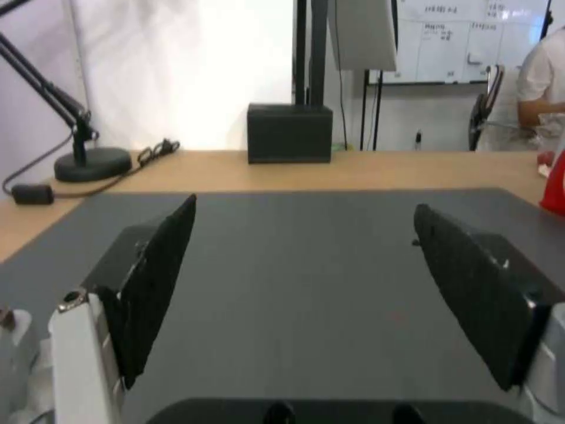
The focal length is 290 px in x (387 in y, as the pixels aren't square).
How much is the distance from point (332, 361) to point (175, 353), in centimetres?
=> 13.8 cm
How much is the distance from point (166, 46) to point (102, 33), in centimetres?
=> 15.7 cm
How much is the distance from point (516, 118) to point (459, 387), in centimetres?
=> 227.2 cm
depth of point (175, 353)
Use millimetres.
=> 249 mm
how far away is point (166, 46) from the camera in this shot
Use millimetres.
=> 723 mm
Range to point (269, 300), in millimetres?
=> 307 mm
